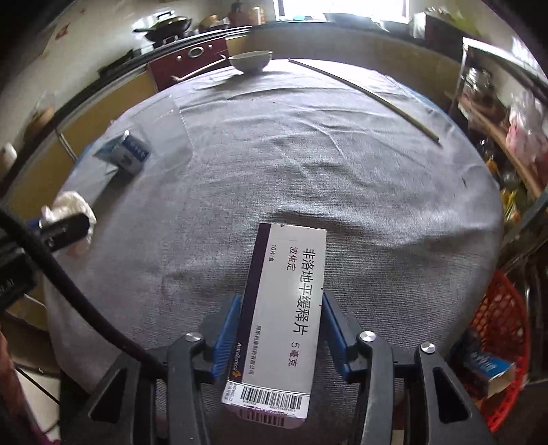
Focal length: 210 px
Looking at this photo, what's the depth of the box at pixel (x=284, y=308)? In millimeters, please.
111 mm.
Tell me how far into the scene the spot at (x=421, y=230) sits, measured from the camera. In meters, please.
0.139 m.
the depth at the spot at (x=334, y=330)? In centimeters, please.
8.8 cm.
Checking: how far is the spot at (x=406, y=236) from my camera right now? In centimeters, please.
13.9 cm.
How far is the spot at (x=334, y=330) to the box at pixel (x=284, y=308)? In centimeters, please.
3.2 cm.
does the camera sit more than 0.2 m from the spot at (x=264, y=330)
No.
